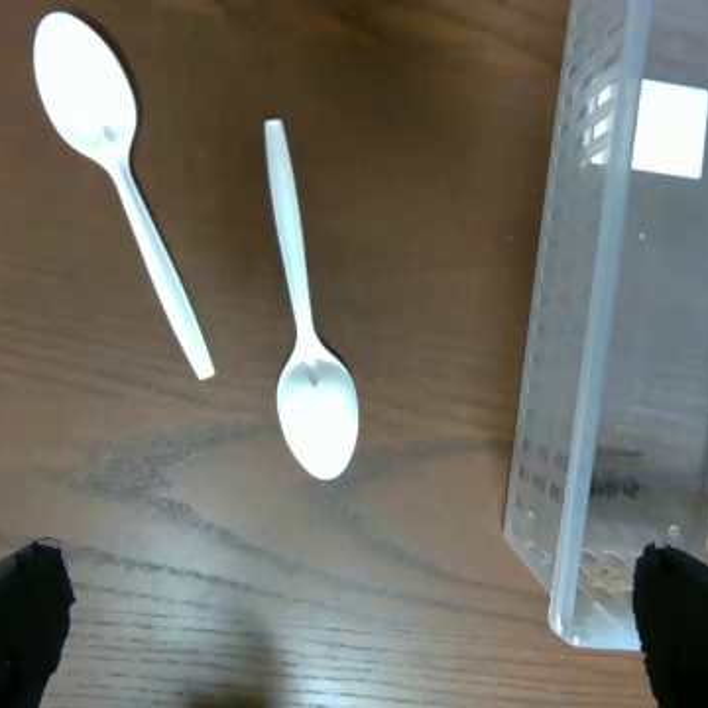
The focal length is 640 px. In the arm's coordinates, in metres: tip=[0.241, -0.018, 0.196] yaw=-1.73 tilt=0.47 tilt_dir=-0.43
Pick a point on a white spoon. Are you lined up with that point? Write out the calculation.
White spoon: pixel (315, 382)
Going straight down, the gripper lands at: (284, 424)
Error right in the image: about 0.014 m
Error up in the image: about 0.019 m
Image right, in the arm's axes = (cos(yaw), sin(yaw)) = (cos(-1.73), sin(-1.73)) = (-0.159, -0.987)
Image up, in the arm's axes = (-sin(yaw), cos(yaw)) = (0.987, -0.159)
Move = error right * image right + error up * image up = 0.014 * (-0.159, -0.987) + 0.019 * (0.987, -0.159) = (0.017, -0.017) m
New position = tip + move = (0.241, -0.018) + (0.017, -0.017) = (0.258, -0.035) m
Distance to move = sqrt(0.017^2 + (-0.017)^2) = 0.024 m
Lined up (within 0.02 m)? 0.024 >= 0.02, so no
